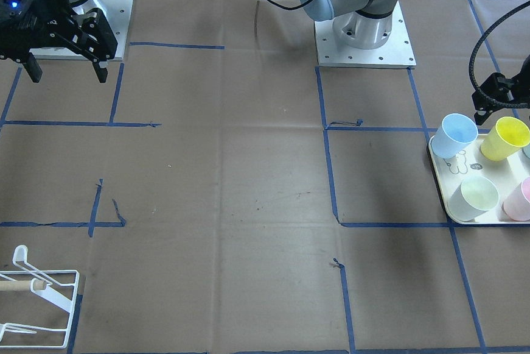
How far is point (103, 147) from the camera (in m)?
0.935
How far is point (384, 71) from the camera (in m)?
1.082
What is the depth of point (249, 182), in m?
0.906
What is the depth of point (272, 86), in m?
1.040
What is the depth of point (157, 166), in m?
0.911
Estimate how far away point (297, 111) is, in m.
1.003
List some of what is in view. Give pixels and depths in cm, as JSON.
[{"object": "white wire cup rack", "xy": [36, 320], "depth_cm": 74.8}, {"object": "wooden rack rod", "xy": [30, 284], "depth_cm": 60.5}]
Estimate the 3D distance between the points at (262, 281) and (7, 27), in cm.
58.6
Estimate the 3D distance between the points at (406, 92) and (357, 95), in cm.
12.6
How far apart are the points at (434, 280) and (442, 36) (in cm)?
68.1
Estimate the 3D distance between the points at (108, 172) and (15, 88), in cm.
33.1
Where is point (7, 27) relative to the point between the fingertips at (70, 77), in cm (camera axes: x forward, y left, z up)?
-17.5, -1.3, 1.4
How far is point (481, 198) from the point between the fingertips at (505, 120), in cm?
22.7
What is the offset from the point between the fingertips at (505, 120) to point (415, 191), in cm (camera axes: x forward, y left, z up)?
22.2, 6.1, -12.9
